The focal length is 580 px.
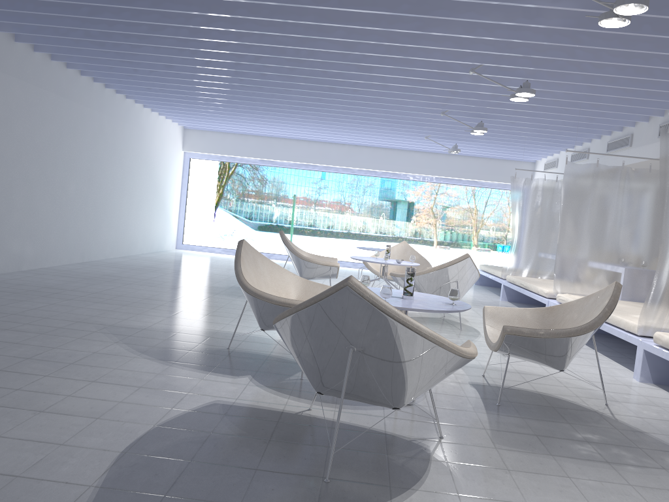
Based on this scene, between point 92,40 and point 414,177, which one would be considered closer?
point 92,40

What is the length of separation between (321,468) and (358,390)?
1.09 feet

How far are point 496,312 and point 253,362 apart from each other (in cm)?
167

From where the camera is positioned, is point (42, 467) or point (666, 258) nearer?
point (42, 467)

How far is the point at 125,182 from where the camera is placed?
9.17 metres

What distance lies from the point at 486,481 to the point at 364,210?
441 inches

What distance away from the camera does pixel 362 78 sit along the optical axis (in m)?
6.23

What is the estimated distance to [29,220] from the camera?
6683 millimetres

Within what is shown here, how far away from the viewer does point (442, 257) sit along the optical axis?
1328 cm

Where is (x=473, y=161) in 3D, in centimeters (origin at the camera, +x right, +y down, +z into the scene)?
(273, -176, 1138)

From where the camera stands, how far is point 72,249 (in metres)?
7.74

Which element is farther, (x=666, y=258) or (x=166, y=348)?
(x=666, y=258)

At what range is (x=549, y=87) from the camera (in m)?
5.78

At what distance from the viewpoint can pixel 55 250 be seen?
7315mm

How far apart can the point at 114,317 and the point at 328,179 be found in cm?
914

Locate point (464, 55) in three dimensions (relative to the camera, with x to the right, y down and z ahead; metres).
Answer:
(1.15, -1.73, 5.13)

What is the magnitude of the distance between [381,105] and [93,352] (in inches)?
206

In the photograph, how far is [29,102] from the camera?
6429 mm

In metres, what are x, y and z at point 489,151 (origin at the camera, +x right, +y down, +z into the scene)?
(2.84, -1.82, 10.64)

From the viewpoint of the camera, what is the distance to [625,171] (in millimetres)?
6382

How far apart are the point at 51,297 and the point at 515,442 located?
13.7 feet

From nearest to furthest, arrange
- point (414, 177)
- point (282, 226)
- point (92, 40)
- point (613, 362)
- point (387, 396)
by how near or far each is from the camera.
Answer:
point (387, 396), point (613, 362), point (92, 40), point (414, 177), point (282, 226)

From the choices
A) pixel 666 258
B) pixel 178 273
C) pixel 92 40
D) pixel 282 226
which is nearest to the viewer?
pixel 666 258
